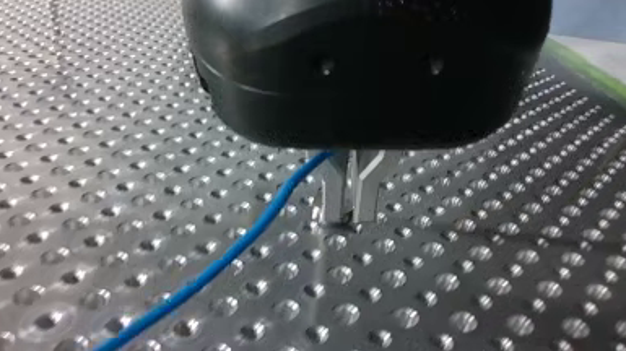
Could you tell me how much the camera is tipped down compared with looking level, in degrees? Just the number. 28
